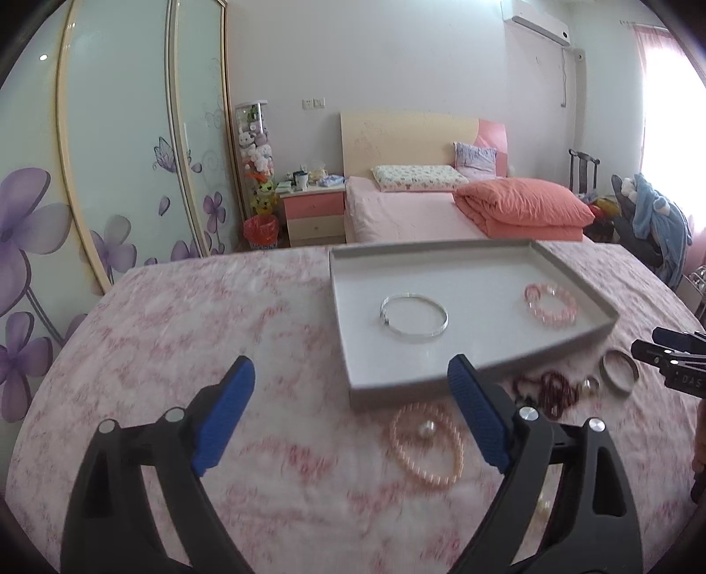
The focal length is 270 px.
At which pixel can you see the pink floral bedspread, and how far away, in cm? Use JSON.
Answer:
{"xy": [198, 309], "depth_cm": 30.1}

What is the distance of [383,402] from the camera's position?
0.602ft

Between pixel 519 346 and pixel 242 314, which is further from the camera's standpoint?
pixel 242 314

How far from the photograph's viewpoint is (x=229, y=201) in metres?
1.818

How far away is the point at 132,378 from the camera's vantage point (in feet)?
0.667

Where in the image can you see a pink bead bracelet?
[551,304]

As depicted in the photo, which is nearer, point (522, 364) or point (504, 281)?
point (522, 364)

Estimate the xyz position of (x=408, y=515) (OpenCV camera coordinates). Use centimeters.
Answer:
(3.5, 14.0, 12.1)

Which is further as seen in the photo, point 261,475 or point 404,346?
point 404,346

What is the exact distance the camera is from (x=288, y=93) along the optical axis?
1654 millimetres

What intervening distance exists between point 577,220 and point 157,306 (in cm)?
163.8

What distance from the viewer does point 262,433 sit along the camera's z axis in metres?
0.174

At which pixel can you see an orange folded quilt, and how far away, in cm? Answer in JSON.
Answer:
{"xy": [524, 207], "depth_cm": 101.6}

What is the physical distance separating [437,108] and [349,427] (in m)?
2.367

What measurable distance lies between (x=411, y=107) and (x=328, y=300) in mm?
2141

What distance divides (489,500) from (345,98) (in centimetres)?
227.3

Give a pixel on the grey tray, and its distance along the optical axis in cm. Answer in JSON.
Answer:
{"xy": [573, 340], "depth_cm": 18.7}

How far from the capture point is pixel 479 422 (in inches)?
2.97

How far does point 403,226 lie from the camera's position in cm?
123.8

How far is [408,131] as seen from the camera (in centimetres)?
184.9

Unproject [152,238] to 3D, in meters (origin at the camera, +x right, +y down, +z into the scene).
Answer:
(-0.876, -0.219, 0.938)

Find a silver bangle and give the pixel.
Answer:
(414,317)

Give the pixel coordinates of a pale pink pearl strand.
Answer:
[426,446]
